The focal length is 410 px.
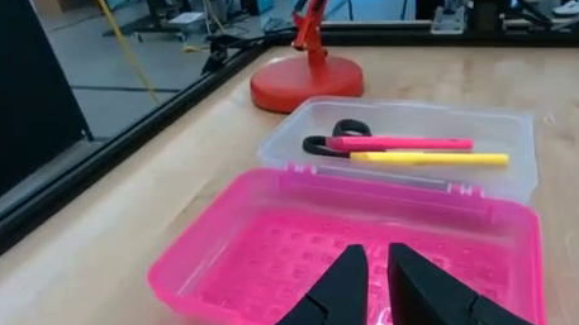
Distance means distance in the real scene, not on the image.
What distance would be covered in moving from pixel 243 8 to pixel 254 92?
466.9 centimetres

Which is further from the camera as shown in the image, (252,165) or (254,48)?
(254,48)

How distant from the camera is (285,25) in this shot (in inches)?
31.10

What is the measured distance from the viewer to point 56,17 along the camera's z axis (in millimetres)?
5065

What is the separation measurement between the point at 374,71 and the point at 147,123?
327 millimetres

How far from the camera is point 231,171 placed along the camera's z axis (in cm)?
41.8

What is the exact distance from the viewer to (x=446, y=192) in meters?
0.289

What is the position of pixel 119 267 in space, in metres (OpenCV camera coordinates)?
(-0.130, 0.082, 0.328)

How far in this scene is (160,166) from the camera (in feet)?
1.463

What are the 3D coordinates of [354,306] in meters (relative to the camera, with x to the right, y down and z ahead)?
(0.011, 0.025, 0.068)

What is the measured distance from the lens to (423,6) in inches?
41.09

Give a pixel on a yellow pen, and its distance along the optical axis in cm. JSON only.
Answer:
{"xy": [433, 157], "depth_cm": 36.3}

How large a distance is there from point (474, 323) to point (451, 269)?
226 mm

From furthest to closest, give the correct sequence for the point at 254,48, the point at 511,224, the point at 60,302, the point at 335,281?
the point at 254,48 → the point at 60,302 → the point at 511,224 → the point at 335,281

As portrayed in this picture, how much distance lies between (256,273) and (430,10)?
3.134ft

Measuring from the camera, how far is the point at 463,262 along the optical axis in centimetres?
26.9

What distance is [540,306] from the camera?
0.692ft

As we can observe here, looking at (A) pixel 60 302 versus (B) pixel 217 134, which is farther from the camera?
(B) pixel 217 134
